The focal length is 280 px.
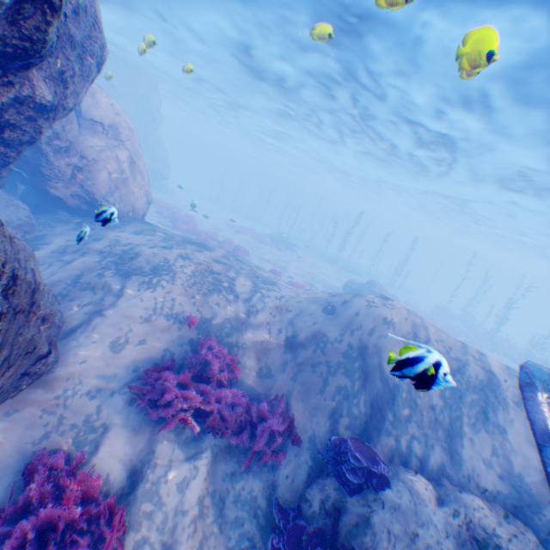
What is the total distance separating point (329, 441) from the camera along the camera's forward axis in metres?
5.71

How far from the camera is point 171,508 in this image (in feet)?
14.7

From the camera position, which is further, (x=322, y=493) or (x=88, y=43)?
(x=88, y=43)

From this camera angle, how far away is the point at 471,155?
61.6 feet

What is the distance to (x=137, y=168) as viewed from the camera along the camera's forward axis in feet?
42.4

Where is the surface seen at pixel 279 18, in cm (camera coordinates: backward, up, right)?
(-1327, 1237, 23)

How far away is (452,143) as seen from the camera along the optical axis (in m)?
18.2

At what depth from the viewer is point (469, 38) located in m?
4.02

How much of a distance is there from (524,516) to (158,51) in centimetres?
3533

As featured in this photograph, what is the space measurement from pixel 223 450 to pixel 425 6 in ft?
48.0

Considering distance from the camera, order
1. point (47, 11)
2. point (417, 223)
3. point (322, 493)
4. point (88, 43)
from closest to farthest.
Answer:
1. point (47, 11)
2. point (322, 493)
3. point (88, 43)
4. point (417, 223)

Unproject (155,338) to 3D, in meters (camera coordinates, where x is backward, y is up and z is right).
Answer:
(-6.54, -1.50, -2.83)

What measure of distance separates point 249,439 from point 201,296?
4001 mm

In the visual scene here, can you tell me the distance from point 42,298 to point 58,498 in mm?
3091

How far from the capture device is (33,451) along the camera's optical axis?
423 centimetres

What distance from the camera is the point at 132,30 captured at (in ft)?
74.0

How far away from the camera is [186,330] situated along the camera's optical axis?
6.96m

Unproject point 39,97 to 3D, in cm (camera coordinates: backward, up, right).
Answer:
(-495, 319, -424)

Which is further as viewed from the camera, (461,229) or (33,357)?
(461,229)

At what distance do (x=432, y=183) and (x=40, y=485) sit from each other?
111 feet

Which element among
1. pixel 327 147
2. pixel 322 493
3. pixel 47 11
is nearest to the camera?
pixel 47 11

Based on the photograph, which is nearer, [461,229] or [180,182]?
[461,229]

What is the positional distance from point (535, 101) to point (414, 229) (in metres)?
72.0
